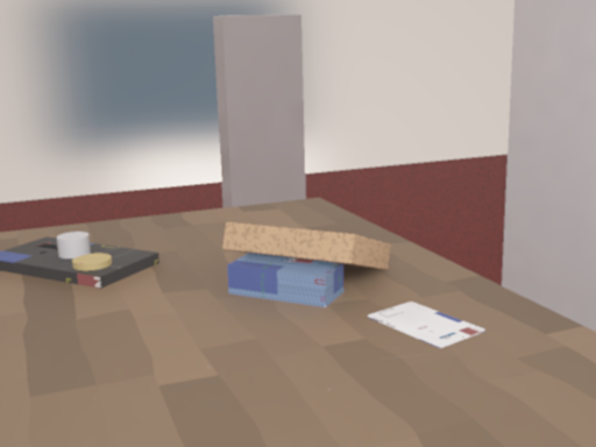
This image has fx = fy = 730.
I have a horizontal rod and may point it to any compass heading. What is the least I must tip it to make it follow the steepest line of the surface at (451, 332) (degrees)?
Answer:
0
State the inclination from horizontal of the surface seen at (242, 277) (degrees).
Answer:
90
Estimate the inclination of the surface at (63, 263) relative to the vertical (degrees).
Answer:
88
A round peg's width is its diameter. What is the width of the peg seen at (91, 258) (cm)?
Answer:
3.9
